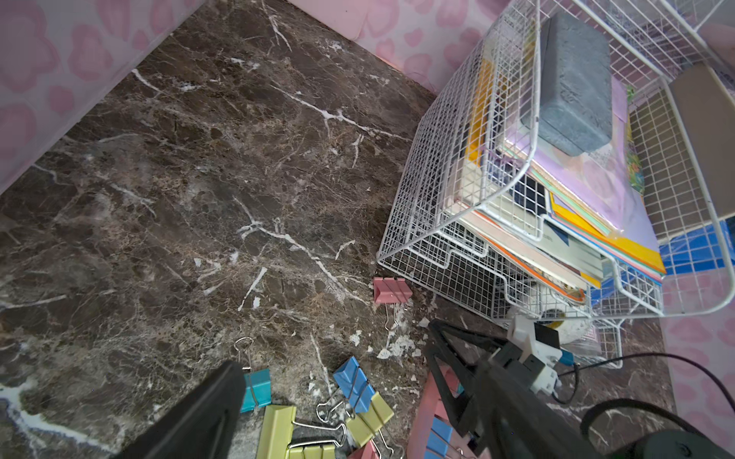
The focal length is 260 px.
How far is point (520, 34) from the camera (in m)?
0.269
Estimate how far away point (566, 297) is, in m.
0.275
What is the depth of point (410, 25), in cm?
49.4
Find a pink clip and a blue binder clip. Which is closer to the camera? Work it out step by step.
Pink clip: at (391, 290), depth ≈ 35.8 cm
Blue binder clip: at (256, 399), depth ≈ 27.5 cm
Comparison: 27.5 < 35.8
Closer to the camera: blue binder clip
